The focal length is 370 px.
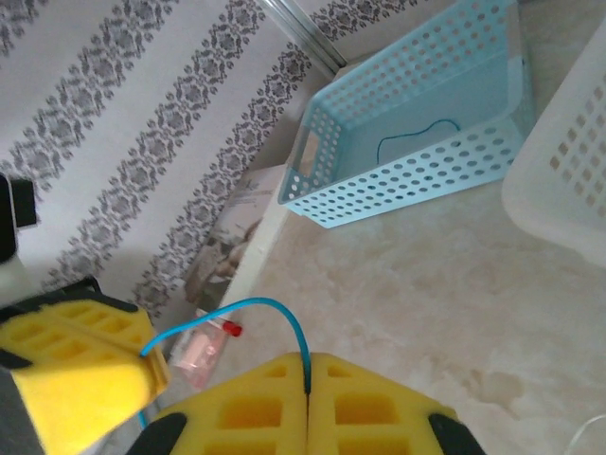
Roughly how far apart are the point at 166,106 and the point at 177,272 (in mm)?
308

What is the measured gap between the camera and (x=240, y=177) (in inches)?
29.79

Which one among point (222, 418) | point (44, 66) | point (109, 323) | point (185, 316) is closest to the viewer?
point (222, 418)

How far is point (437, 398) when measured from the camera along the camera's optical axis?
301mm

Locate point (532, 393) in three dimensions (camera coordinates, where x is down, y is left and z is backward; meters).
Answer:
(0.113, -0.159, -0.256)

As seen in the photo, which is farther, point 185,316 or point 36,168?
point 185,316

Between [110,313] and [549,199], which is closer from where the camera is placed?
[110,313]

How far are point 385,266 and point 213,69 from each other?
0.512 meters

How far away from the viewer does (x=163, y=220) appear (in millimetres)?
691

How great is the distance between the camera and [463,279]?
33.6cm

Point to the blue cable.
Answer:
(277, 305)

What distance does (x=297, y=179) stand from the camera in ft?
1.676

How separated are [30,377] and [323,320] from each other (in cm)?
34.9

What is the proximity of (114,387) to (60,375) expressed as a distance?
0.016 m

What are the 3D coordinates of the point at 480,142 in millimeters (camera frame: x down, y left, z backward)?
(-76, -152, -317)

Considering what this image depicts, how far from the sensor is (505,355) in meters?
0.280

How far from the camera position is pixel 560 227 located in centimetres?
19.4

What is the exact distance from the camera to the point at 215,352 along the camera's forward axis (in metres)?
0.566
